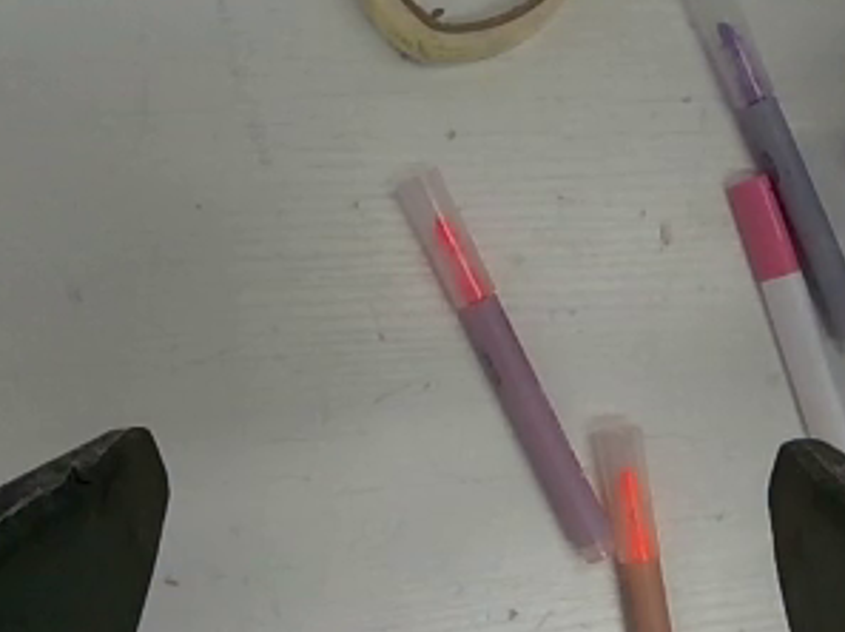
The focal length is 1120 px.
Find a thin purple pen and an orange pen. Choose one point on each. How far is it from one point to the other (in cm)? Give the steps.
Thin purple pen: pixel (431, 212), depth ≈ 31.6 cm
Orange pen: pixel (615, 436), depth ≈ 32.5 cm
Offset in the image plane ≈ 8.3 cm
Depth offset = 32.5 - 31.6 = 0.9 cm
Total distance = sqrt(offset in the image plane^2 + depth offset^2) = sqrt(8.3^2 + 0.9^2) = 8.3 cm
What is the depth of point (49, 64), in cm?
30.3
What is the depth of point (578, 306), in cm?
32.5
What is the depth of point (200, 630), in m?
0.304
